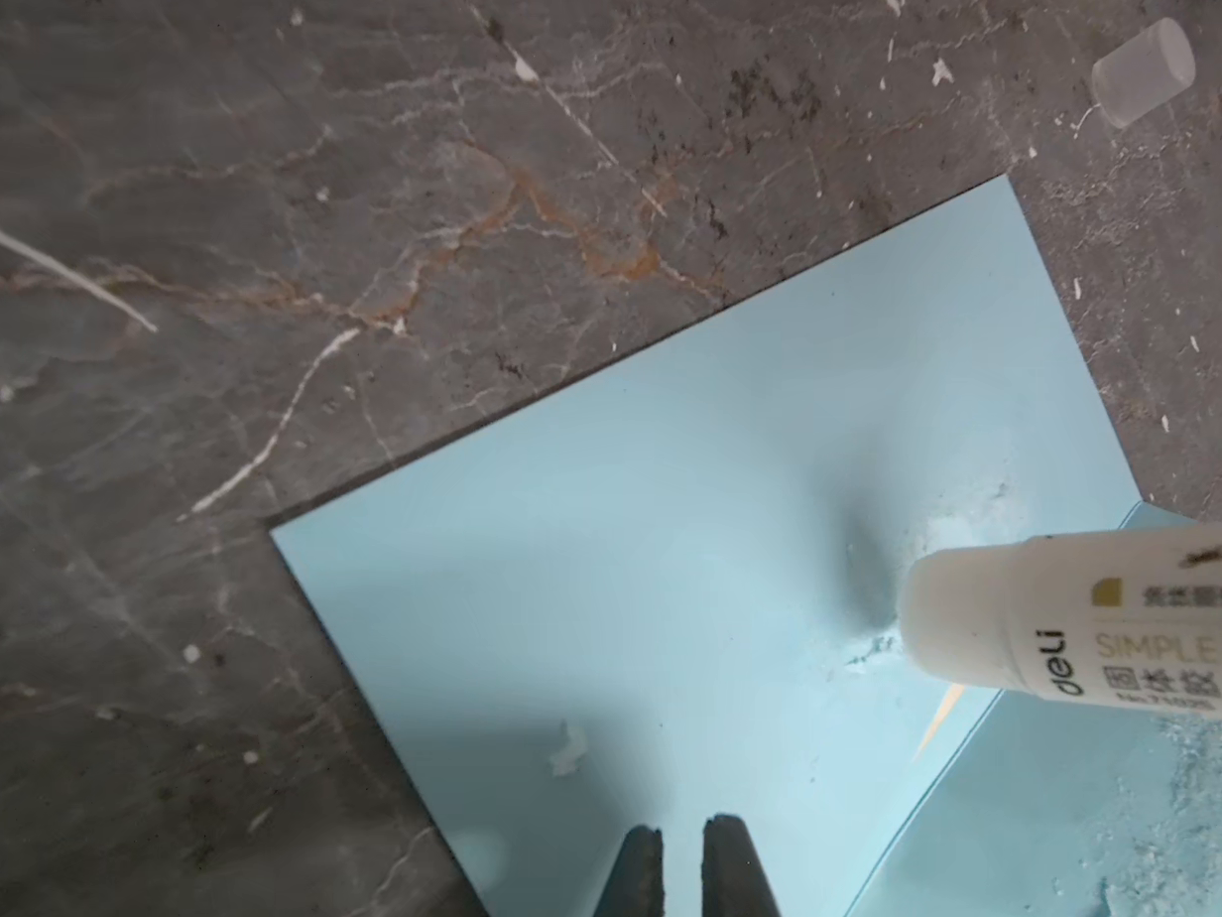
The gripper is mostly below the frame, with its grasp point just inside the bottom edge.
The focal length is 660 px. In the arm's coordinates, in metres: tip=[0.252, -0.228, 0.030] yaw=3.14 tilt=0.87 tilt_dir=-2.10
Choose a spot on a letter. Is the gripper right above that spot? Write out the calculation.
Letter: pixel (937, 726)
Where the gripper would land: (618, 843)
Gap right in the image ≈ 0.079 m
Gap up in the image ≈ 0.014 m
Image right, in the arm's axes = (cos(yaw), sin(yaw)) = (cos(3.14), sin(3.14)) = (-1.000, 0.002)
Image up, in the arm's axes = (-sin(yaw), cos(yaw)) = (-0.002, -1.000)
Move = gap right × image right + gap up × image up = 0.079 × (-1.000, 0.002) + 0.014 × (-0.002, -1.000) = (-0.079, -0.014) m
New position = tip + move = (0.252, -0.228) + (-0.079, -0.014) = (0.173, -0.242) m
Distance to move = √((-0.079)² + (-0.014)²) = 0.080 m
Lined up (within 0.02 m)? 0.080 ≥ 0.02, so no
